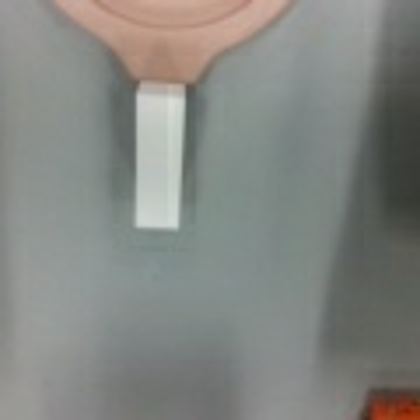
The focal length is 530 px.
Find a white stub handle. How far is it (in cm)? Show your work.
Pixel: (162, 106)
Edge pixels: (161, 85), (161, 229)
Apparent size = 229 - 85 = 144 px
Actual size: about 6.0 cm
Distance = focal length * actual size / apparent size = 530 * 6.0 / 144 = 22.1 cm
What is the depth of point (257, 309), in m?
0.300
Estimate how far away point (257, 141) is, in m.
0.262
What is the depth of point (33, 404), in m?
0.313
